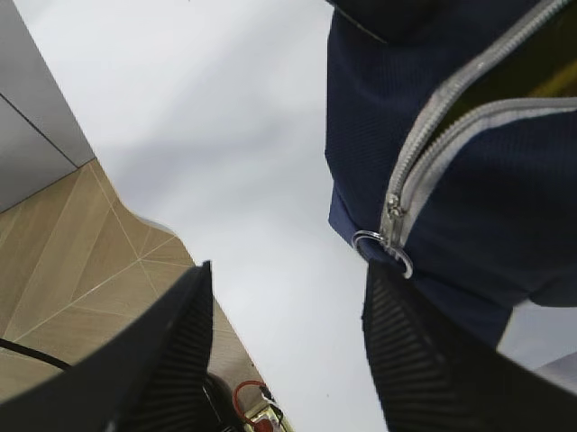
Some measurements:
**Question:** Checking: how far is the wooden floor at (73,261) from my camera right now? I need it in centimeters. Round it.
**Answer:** 122

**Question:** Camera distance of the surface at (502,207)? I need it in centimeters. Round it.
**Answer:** 14

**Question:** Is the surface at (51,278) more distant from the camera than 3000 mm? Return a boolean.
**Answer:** False

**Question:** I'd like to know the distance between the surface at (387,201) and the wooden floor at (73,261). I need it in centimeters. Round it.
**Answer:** 124

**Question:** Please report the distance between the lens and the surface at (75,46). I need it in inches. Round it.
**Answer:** 19

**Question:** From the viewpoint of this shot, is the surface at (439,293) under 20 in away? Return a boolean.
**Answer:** True

